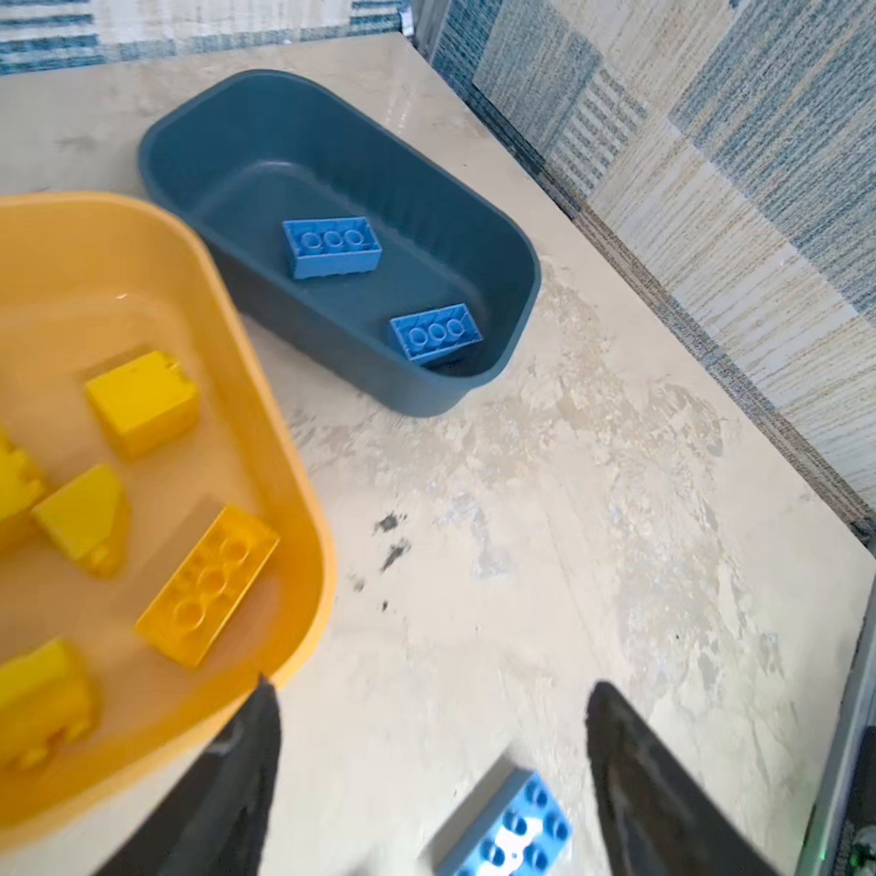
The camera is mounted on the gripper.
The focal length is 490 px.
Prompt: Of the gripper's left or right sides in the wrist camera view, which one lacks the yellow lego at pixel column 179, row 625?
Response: Right

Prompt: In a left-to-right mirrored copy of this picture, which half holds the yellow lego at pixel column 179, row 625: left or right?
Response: Right

